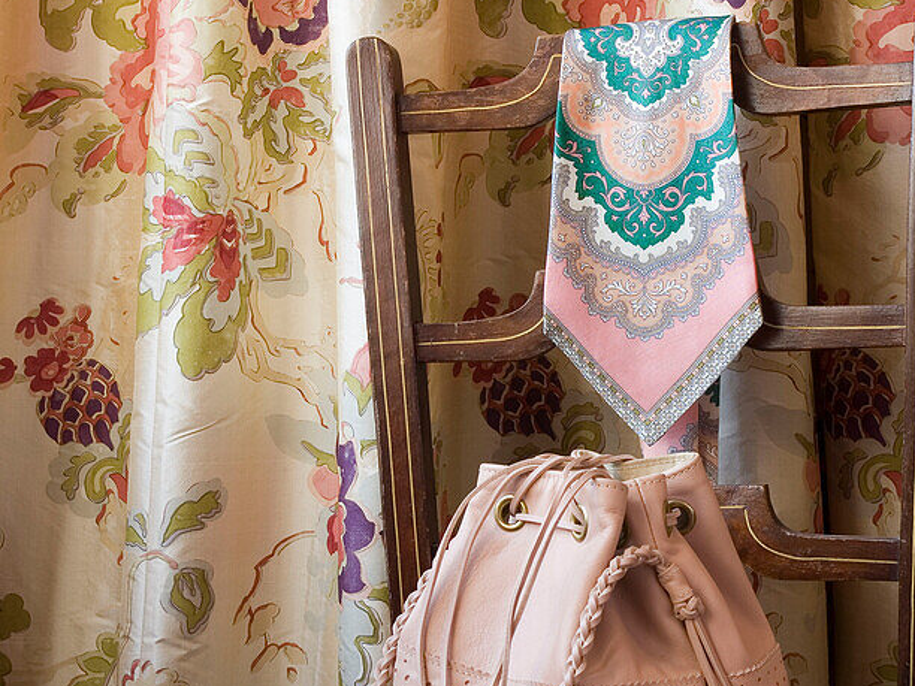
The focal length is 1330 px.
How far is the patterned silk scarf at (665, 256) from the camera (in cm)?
86.2
